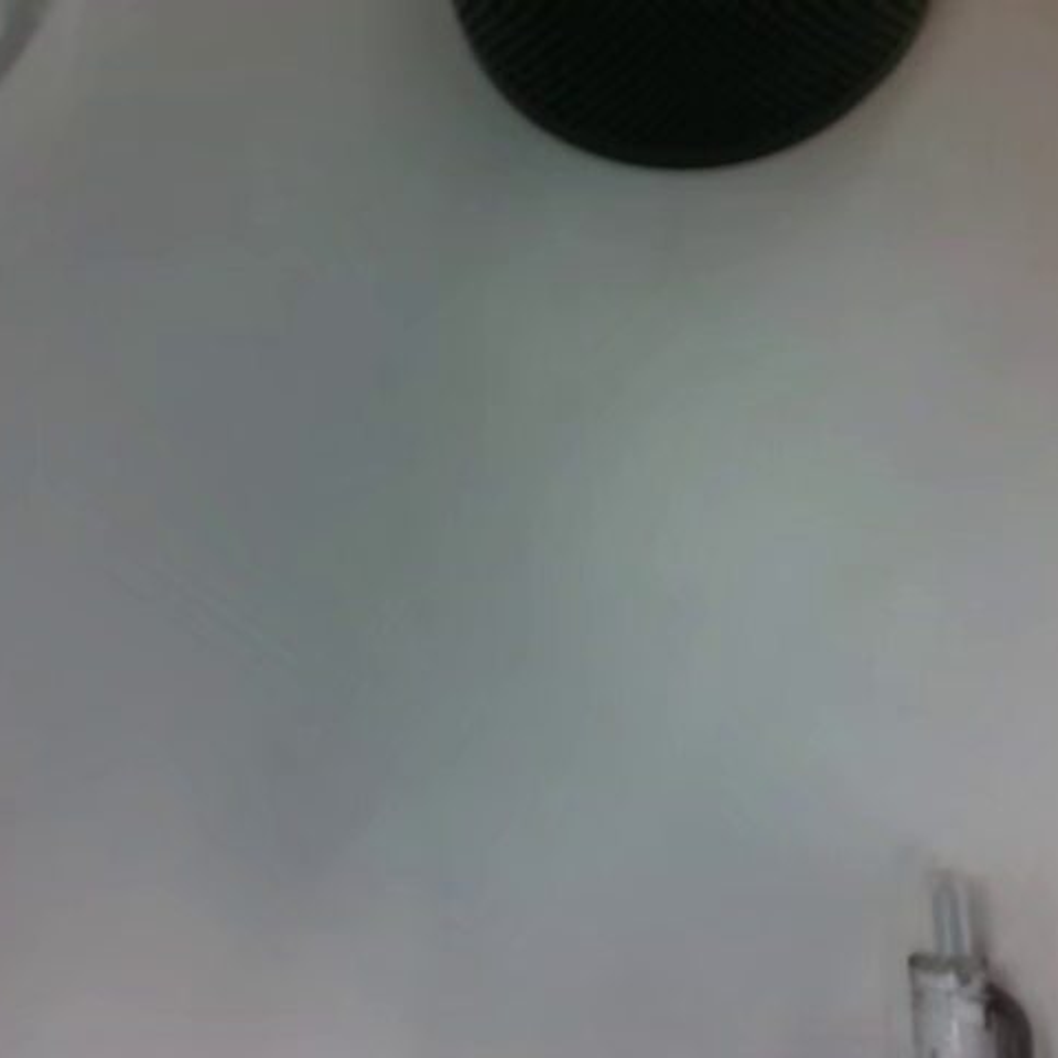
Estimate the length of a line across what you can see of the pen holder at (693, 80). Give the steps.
Physical span ~ 6.1 cm
Edge pixels: (494, 84), (878, 84)
Span in the image = 878 - 494 = 384 px
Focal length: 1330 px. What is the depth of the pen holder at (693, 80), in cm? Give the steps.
Distance = focal length * physical span / span in the image = 1330 * 6.1 / 384 = 21.1 cm
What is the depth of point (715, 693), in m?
0.20
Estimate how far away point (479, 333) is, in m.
0.21
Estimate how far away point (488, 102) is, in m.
0.22
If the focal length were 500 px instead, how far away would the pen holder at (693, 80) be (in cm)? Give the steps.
Distance = focal length * physical span / span in the image = 500 * 6.1 / 384 = 7.9 cm
